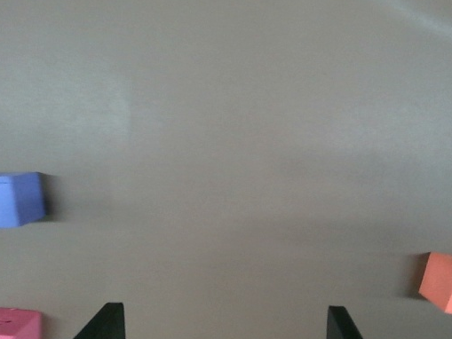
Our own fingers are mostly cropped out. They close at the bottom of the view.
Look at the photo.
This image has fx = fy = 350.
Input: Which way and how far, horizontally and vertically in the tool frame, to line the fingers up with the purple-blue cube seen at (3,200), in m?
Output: In the gripper's frame, pointing the fingers straight at the purple-blue cube seen at (3,200) calls for a shift of 0.266 metres left and 0.037 metres up.
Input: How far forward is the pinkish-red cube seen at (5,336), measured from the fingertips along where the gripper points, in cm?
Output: The approach-axis offset between the TCP and the pinkish-red cube seen at (5,336) is 23.7 centimetres.
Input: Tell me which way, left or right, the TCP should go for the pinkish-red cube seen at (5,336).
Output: Relative to the end effector, the pinkish-red cube seen at (5,336) falls on the left.
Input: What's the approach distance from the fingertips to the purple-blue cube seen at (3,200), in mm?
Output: The axial distance from the jaws to the purple-blue cube seen at (3,200) is 223 millimetres.
